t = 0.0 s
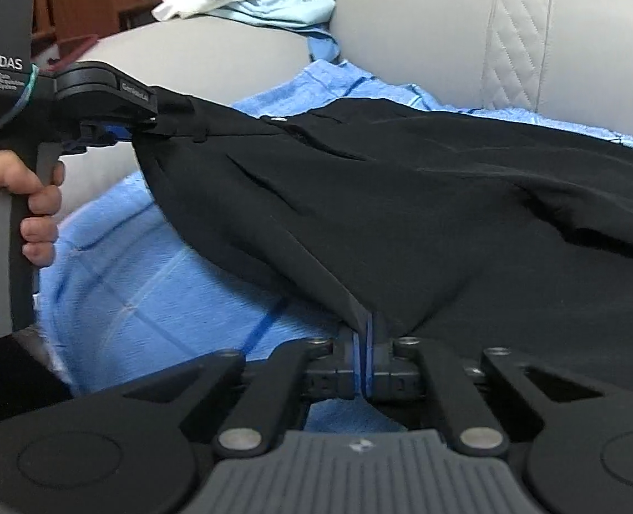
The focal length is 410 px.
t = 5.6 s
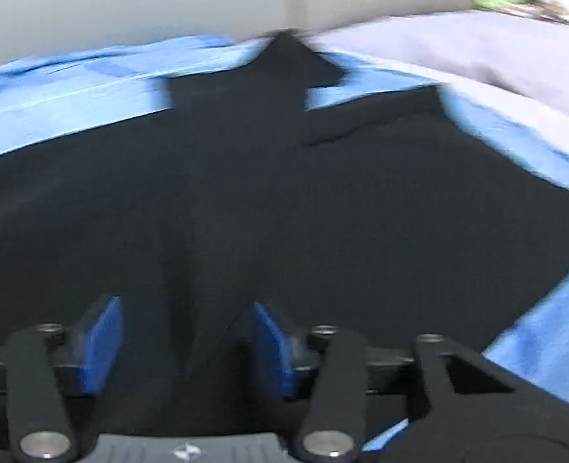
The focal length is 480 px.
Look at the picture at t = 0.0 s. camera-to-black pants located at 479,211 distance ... 0.233 m
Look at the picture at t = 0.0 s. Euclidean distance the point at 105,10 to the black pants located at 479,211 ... 0.788 m
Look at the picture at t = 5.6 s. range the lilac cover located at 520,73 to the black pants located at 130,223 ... 0.630 m
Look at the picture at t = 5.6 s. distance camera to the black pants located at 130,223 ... 0.195 m
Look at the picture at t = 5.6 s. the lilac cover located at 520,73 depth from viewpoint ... 0.626 m
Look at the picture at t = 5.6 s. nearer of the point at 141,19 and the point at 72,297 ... The point at 72,297
